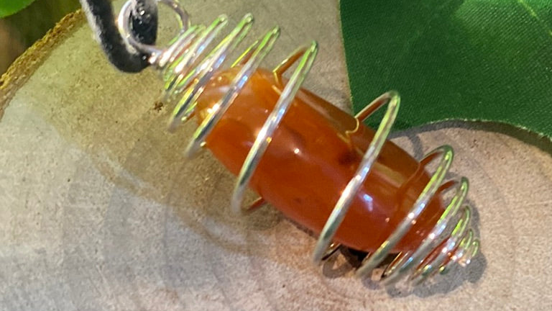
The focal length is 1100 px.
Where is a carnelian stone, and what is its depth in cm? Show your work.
Position in the image: (318, 163)
Edge pixels: (201, 93), (430, 229)
Size in the image = √((430 - 201)² + (229 - 93)²) = 266 px
Real size ≈ 2.4 cm
Depth = focal length · real size / size in the image = 1100 · 2.4 / 266 = 9.9 cm
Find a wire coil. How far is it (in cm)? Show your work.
Position in the image: (226, 54)
Edge pixels: (126, 4), (468, 263)
Size in the image = √((468 - 126)² + (263 - 4)²) = 429 px
Real size ≈ 3.8 cm
Depth = focal length · real size / size in the image = 1100 · 3.8 / 429 = 9.7 cm
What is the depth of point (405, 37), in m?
0.109
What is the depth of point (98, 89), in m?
0.111
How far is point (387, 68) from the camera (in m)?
0.108
